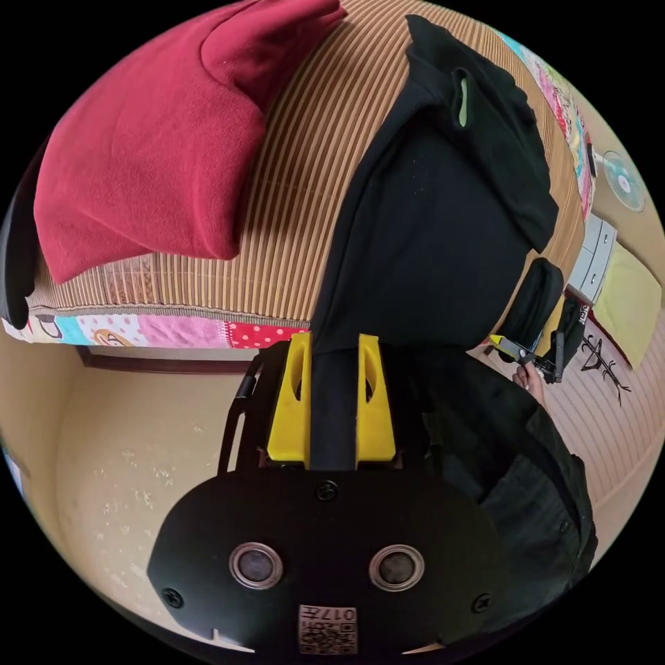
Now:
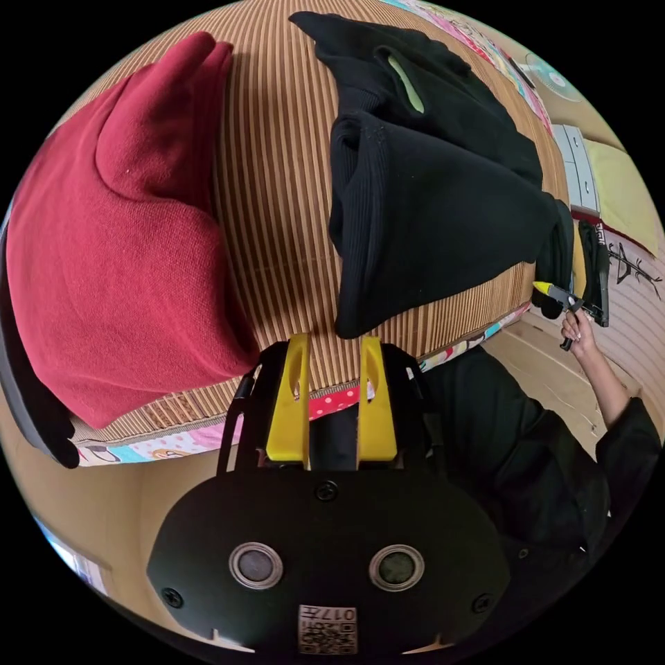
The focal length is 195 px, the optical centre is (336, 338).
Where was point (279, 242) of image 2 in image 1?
[298, 168]
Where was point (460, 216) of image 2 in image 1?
[458, 223]
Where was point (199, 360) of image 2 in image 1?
[194, 218]
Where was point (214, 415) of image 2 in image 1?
[169, 304]
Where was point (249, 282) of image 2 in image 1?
[258, 189]
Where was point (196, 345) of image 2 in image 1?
[200, 201]
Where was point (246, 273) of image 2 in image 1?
[260, 181]
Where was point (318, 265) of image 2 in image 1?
[321, 201]
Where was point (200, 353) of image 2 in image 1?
[199, 210]
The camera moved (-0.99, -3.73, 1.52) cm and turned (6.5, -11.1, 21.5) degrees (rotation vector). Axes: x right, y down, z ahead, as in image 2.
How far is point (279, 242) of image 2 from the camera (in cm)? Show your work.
Same point in image 1: (298, 168)
Lens distortion: too large to triangulate
Estimated depth ≈ 12.9 cm
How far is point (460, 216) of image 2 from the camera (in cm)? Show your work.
Same point in image 1: (458, 223)
Lens distortion: too large to triangulate
Estimated depth ≈ 15.7 cm
